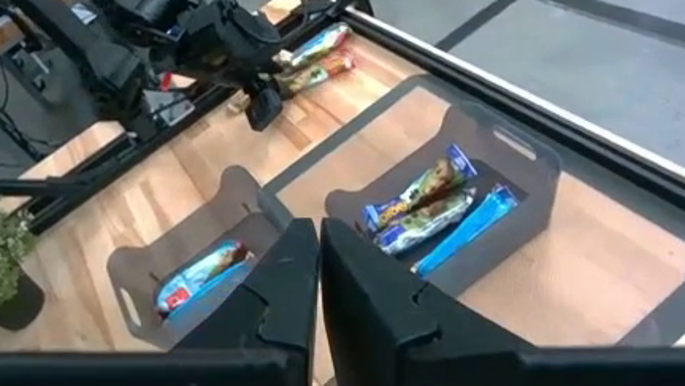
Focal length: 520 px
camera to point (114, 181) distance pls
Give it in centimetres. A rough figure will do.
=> 78 centimetres
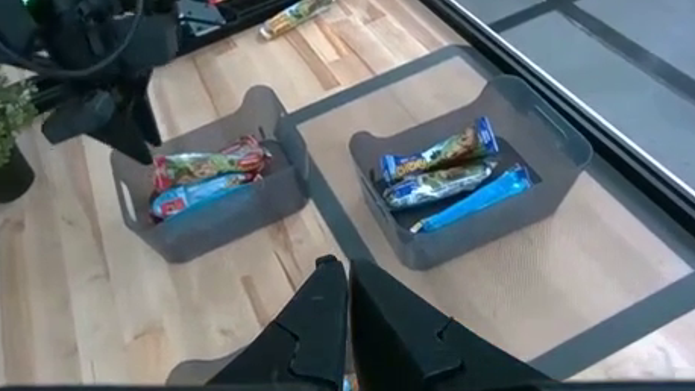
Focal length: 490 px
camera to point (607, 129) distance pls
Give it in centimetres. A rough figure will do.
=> 56 centimetres
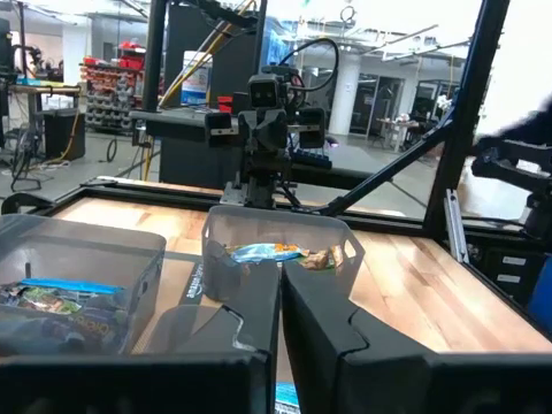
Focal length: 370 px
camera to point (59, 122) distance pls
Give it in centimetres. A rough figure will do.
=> 356 centimetres
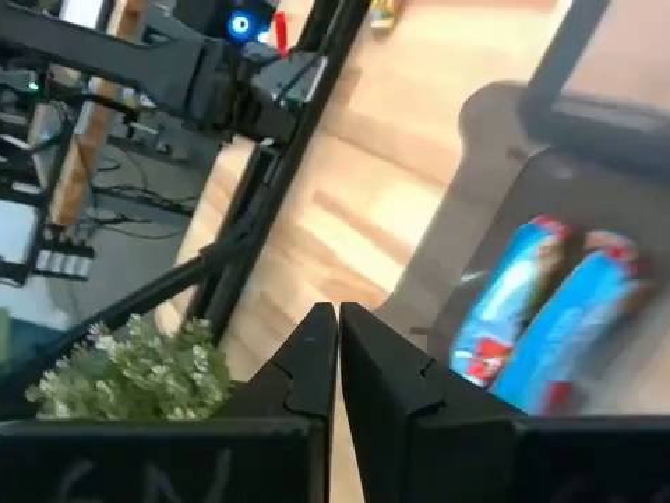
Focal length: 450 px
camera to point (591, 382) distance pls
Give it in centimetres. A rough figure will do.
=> 27 centimetres
